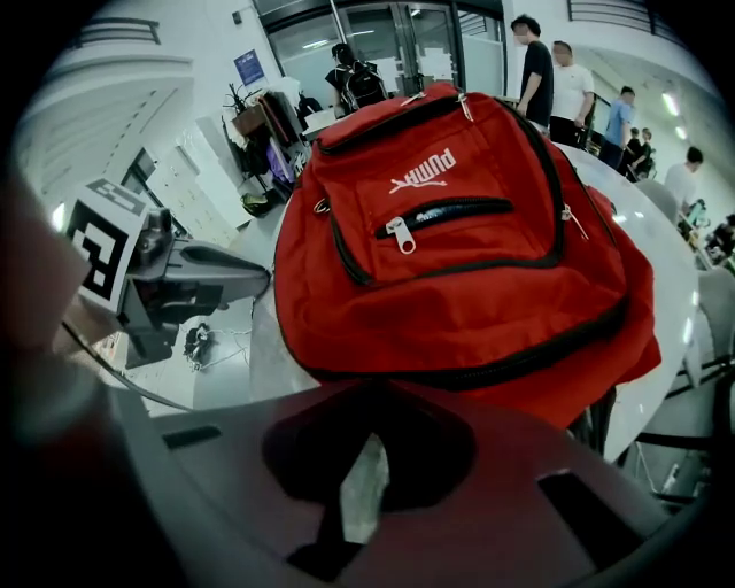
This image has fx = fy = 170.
Find the distance between the red fabric located at x=461, y=230 and the camera. I need it in centimeters. No need to be exact.
13 cm
Please determine whether the surface at x=256, y=214 is closer to the camera than the surface at x=490, y=208.
Nope
Find which of the surface at x=455, y=155 and the surface at x=505, y=247 lies farther from the camera.
The surface at x=455, y=155
What's the camera-distance offset of the surface at x=400, y=265 beyond the surface at x=333, y=331? I need it in centimeters. No need to be exact.
2 cm
